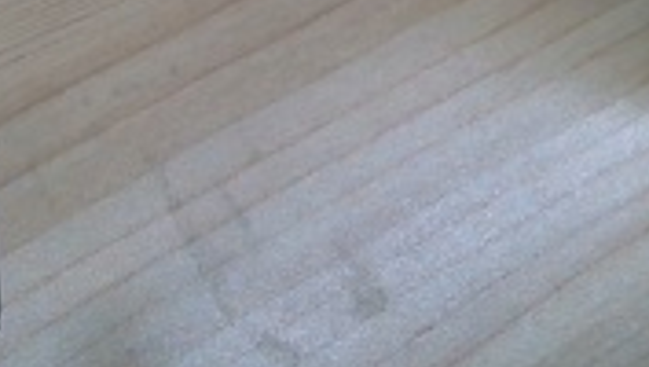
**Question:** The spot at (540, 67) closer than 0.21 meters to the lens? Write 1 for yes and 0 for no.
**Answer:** 1

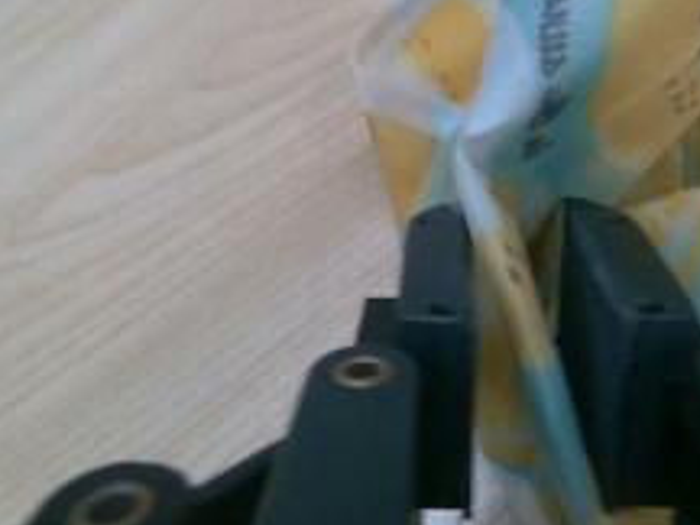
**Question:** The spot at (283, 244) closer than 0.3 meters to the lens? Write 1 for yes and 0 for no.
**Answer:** 1

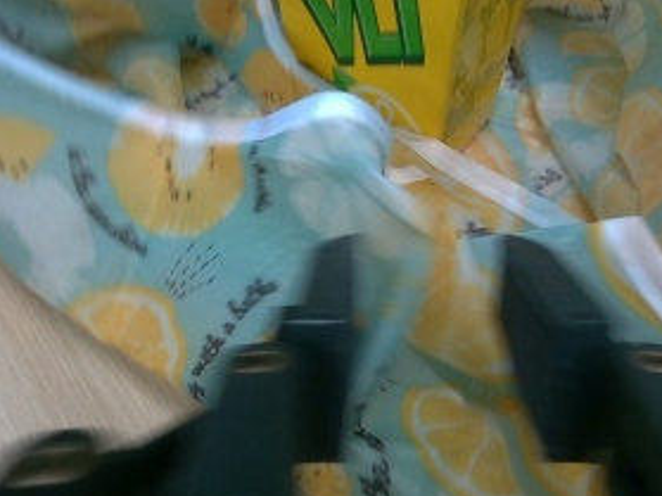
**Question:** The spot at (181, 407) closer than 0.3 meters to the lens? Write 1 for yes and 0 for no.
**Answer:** 1

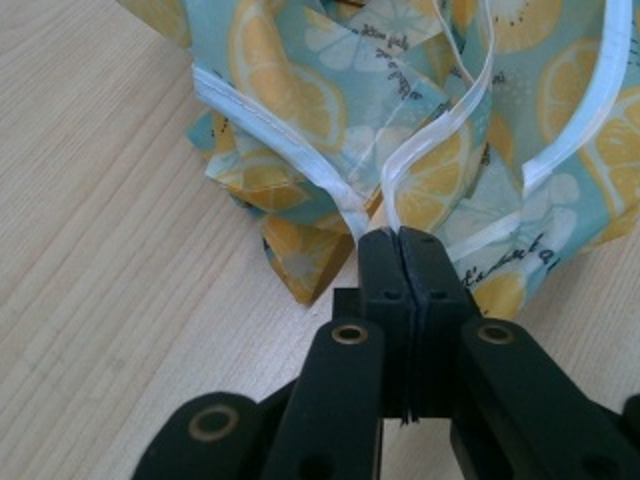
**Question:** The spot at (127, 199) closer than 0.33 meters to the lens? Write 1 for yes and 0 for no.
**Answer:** 1

